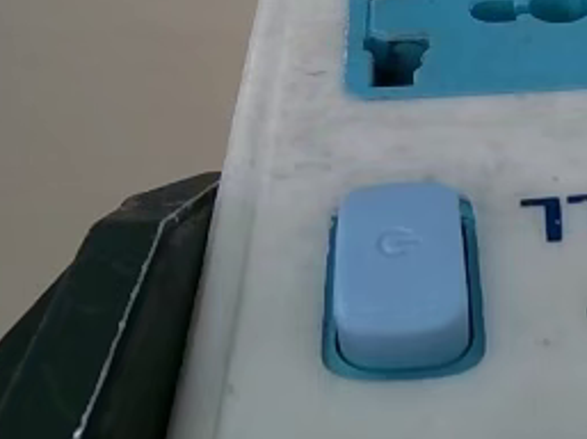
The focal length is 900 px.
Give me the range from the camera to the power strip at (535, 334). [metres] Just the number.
0.072
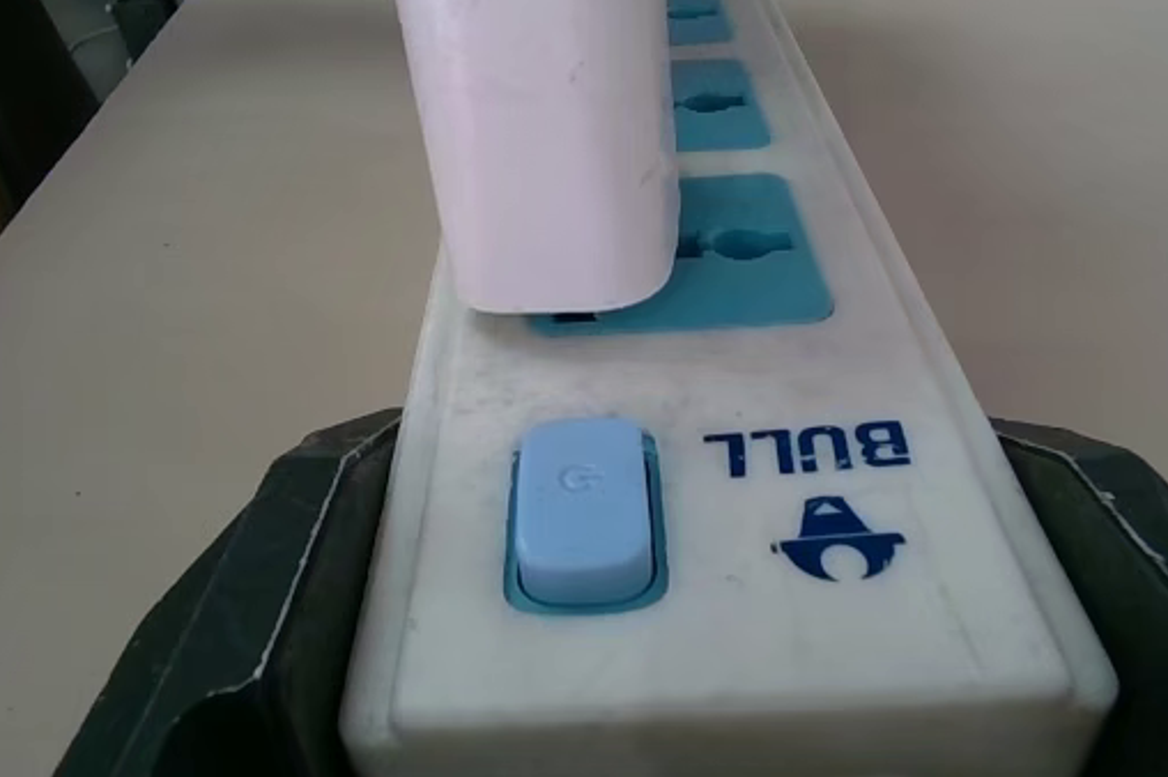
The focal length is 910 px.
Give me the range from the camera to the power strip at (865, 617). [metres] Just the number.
0.068
